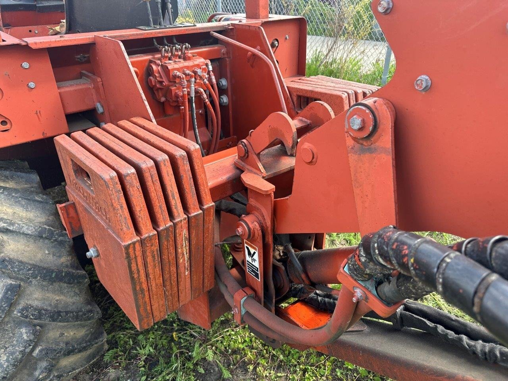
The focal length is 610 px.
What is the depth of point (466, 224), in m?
1.125
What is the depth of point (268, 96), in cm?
195.4
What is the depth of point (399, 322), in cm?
149.7
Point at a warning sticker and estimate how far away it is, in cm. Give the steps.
Position in the image: (252, 259)
Opposite edges: (244, 239), (259, 281)
Size in pixels = sqrt((259 - 244)^2 + (281 - 239)^2) = 45 px
True size: about 11.6 cm
Depth = focal length * true size / size in pixels = 610 * 11.6 / 45 = 157.2 cm
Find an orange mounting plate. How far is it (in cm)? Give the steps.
Position in the image: (367, 293)
Opposite edges: (339, 271), (393, 313)
Size in pixels = sqrt((393 - 339)^2 + (313 - 271)^2) = 68 px
True size: about 13.6 cm
Depth = focal length * true size / size in pixels = 610 * 13.6 / 68 = 122.0 cm
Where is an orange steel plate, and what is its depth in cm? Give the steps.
Position in the image: (108, 229)
Opposite edges: (68, 136), (147, 327)
Size in pixels = sqrt((147 - 68)^2 + (327 - 136)^2) = 207 px
True size: about 48.9 cm
Depth = focal length * true size / size in pixels = 610 * 48.9 / 207 = 144.1 cm
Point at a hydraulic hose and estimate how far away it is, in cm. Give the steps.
Position in the image: (282, 324)
Opposite edges: (217, 282), (344, 331)
Size in pixels = sqrt((344 - 217)^2 + (331 - 282)^2) = 136 px
True size: about 32.5 cm
Depth = focal length * true size / size in pixels = 610 * 32.5 / 136 = 145.8 cm
